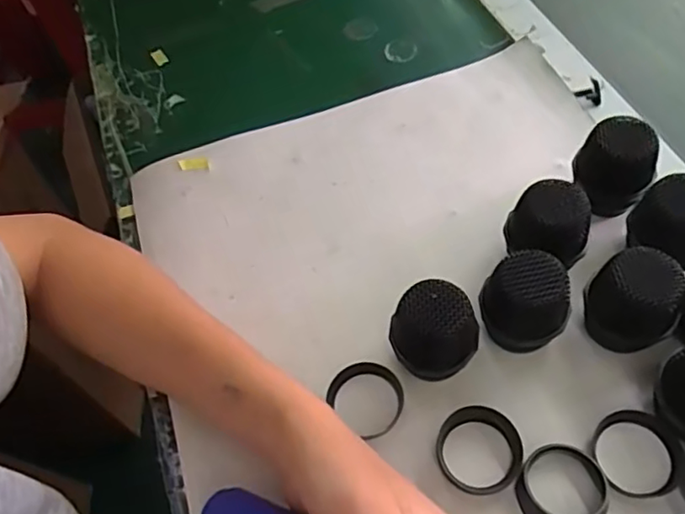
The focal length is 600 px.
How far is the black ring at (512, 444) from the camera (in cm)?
31.7
